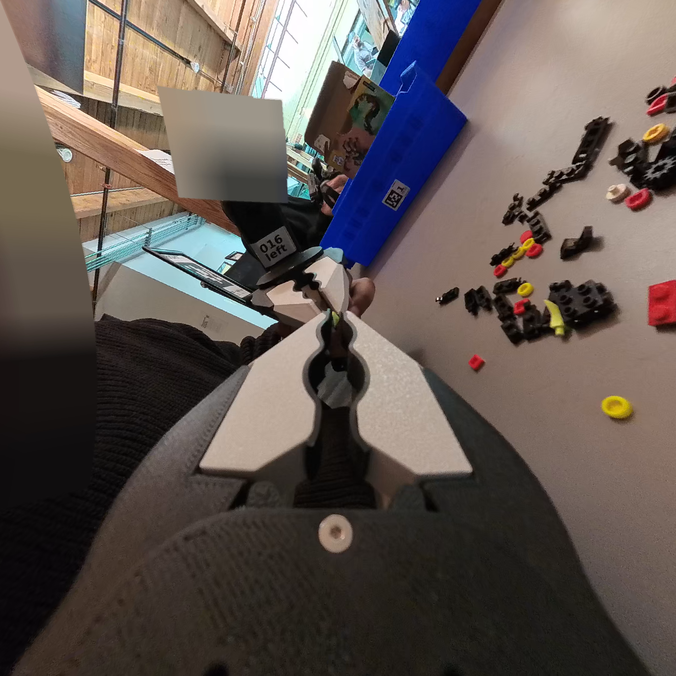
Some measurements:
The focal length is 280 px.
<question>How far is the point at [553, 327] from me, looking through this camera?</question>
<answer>0.140 m</answer>
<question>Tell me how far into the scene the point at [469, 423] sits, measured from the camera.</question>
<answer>0.075 m</answer>
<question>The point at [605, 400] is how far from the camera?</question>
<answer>0.110 m</answer>
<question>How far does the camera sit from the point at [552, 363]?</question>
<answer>0.138 m</answer>
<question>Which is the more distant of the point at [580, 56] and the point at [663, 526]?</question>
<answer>The point at [580, 56]</answer>
